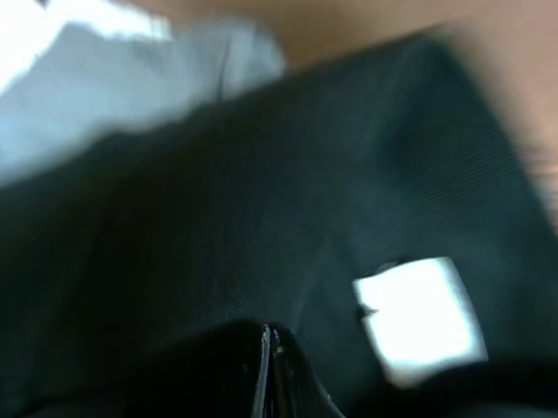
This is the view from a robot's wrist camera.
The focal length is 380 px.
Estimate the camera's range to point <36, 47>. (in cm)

19.4 cm

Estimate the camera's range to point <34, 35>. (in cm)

19.4 cm

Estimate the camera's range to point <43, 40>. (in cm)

19.5 cm

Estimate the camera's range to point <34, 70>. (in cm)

19.2 cm

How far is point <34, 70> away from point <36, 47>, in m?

0.013 m

